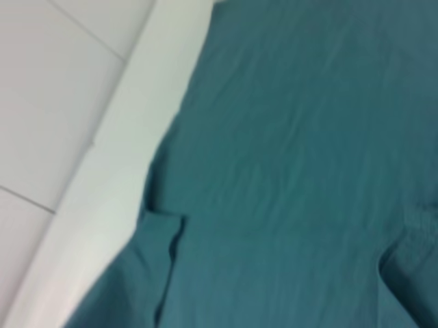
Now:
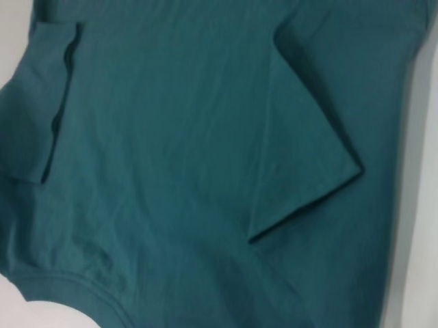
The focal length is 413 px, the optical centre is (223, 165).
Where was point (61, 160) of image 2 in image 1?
out of view
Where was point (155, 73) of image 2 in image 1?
[256, 278]
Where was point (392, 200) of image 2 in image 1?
out of view
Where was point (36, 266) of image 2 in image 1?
out of view
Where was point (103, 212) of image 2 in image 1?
out of view
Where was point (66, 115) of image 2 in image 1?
[166, 305]
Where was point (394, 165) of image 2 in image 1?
out of view
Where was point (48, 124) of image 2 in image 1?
[148, 312]
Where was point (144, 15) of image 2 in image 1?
[244, 219]
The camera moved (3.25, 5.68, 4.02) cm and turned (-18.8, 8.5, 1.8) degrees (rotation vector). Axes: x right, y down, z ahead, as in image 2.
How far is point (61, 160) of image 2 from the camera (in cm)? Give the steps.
In image 1: out of view, so can't triangulate
Estimated depth ≈ 42.4 cm
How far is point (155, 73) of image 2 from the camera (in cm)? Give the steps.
In image 1: (256, 278)
Lens distortion: small
Corrected for the turn = (256, 278) rotated by (18.8, -8.5, -1.8) degrees = (195, 139)
Parallax in y = 139 − 73 = 66 px
Pixels from centre = 139 − 165 = -26 px
Depth = (focal length × move down − pixels from centre × move ahead) / parallax = (413 × 5.68 − (-26) × 4.02) / 66 = (2345.84 − (-104.52)) / 66 = 2450.36 / 66 = 37.1 cm
